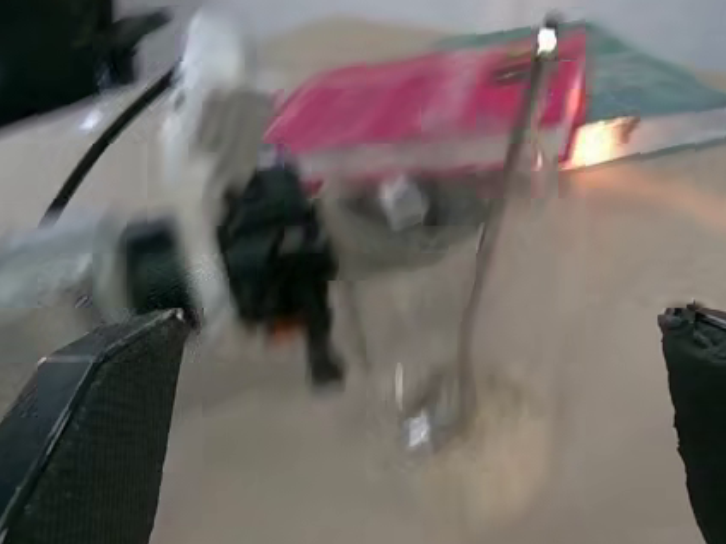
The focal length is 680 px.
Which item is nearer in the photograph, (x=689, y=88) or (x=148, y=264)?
(x=148, y=264)

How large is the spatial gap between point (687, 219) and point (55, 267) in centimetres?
34.0

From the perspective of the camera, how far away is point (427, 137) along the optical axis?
424mm

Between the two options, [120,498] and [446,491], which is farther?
[446,491]

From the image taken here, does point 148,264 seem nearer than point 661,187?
Yes

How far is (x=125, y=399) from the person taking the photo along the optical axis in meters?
0.078

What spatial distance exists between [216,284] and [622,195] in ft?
0.965

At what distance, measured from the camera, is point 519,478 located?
25.2cm

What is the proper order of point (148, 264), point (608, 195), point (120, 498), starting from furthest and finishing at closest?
point (608, 195) > point (148, 264) > point (120, 498)

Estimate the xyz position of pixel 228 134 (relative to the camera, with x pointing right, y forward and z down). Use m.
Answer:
(-0.045, 0.227, -0.046)

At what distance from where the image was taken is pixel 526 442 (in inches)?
10.47

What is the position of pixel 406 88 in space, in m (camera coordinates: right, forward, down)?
(0.032, 0.504, -0.136)

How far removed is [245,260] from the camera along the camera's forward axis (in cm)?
23.5

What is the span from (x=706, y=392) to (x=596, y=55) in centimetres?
54.1

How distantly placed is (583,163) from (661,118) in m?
0.060

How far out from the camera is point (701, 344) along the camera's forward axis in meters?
0.088

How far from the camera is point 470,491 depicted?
0.250 meters

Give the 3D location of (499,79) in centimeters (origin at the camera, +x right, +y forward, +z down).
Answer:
(9.3, 46.4, -13.1)

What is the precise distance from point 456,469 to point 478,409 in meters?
0.032

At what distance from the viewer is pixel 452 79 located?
0.491 metres

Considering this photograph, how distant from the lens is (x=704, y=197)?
41.6 cm

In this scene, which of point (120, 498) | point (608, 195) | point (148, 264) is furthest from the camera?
point (608, 195)
